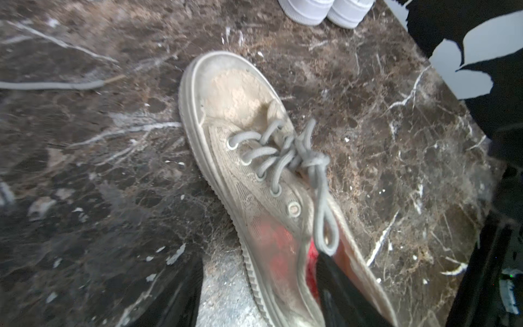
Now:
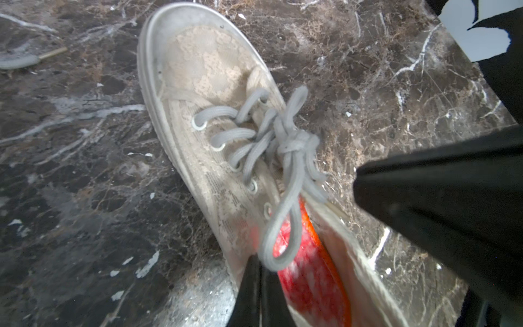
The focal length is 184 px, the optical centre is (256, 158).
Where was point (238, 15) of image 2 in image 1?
[257, 53]
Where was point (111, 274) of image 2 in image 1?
[147, 259]
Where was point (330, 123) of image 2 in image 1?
[330, 146]
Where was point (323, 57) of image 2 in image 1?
[326, 90]
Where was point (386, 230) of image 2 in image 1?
[377, 243]
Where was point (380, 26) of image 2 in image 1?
[376, 65]
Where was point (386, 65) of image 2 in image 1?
[381, 99]
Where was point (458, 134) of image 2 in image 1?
[445, 163]
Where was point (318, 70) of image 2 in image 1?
[322, 101]
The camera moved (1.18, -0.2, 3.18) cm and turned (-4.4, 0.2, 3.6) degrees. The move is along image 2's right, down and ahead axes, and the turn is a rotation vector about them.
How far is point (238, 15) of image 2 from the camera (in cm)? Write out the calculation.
In image 1: (257, 53)
Lens distortion: small, but non-square pixels can throw off triangulation
Estimated depth ≈ 20.0 cm
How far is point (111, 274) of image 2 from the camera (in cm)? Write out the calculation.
In image 1: (147, 259)
Lens distortion: small, but non-square pixels can throw off triangulation
Estimated depth ≈ 12.0 cm
